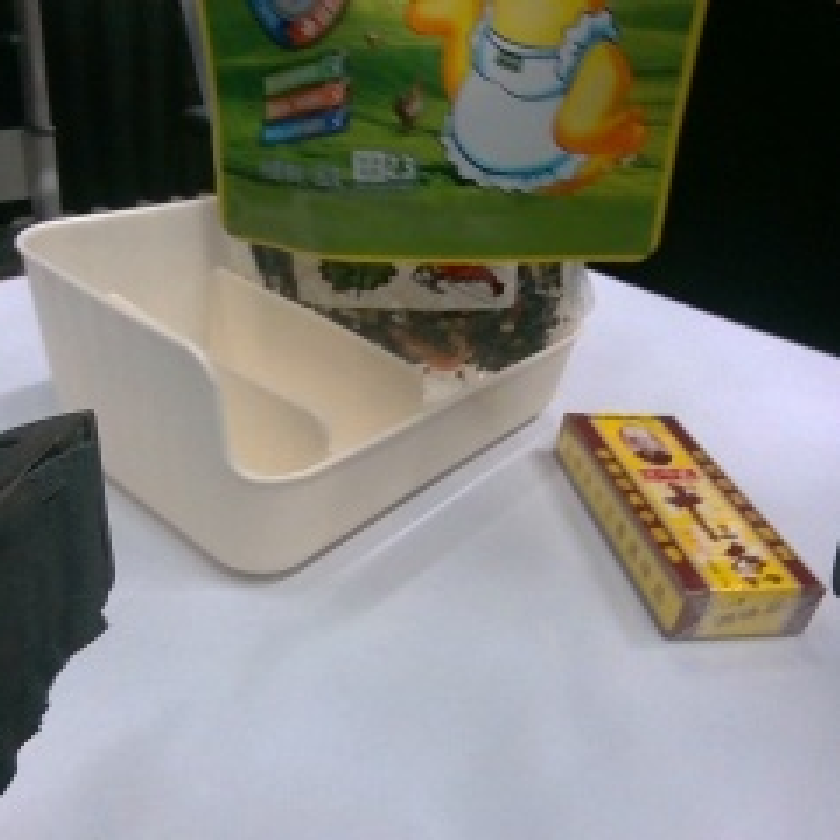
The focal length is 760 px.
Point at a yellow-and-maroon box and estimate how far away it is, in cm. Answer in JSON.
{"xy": [726, 582], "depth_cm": 26.7}
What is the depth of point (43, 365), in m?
0.373
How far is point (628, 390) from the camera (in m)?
0.440
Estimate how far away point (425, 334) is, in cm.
35.0
